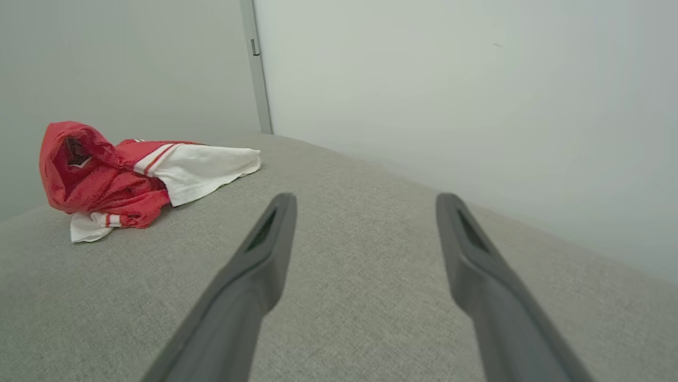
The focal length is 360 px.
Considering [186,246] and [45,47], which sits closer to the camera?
[186,246]

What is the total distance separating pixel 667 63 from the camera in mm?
355

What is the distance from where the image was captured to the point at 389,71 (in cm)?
62.0

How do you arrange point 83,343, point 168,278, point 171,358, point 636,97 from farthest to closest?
point 636,97, point 168,278, point 83,343, point 171,358

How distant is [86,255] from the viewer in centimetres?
35.7

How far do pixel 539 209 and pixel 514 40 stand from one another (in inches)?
9.60

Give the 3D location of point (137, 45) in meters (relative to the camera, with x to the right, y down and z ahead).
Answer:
(-0.364, -0.265, 0.659)

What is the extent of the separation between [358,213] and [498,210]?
0.941 feet

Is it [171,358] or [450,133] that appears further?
[450,133]

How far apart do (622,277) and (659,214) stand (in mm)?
173

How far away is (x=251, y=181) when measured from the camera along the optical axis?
471mm

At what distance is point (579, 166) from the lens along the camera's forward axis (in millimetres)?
456

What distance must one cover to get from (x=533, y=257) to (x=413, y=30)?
39.7 cm

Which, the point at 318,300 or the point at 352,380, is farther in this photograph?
the point at 318,300

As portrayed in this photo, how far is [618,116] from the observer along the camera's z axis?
405 millimetres

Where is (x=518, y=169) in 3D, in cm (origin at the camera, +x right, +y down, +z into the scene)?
(26.6, -3.3, 51.7)

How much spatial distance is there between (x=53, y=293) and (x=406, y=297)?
301 mm

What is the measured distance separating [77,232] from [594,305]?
1.605ft

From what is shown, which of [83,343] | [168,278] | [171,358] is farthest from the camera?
[168,278]

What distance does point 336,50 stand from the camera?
0.686 m

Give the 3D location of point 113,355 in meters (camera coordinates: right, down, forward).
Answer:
(-0.159, 0.116, 0.260)

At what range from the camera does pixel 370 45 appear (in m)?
0.626

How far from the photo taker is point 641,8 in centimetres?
35.4
